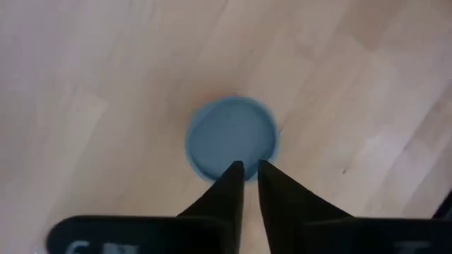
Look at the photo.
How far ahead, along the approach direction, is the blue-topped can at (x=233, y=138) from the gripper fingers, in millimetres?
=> 48
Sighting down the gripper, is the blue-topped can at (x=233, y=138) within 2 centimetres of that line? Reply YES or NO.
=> YES
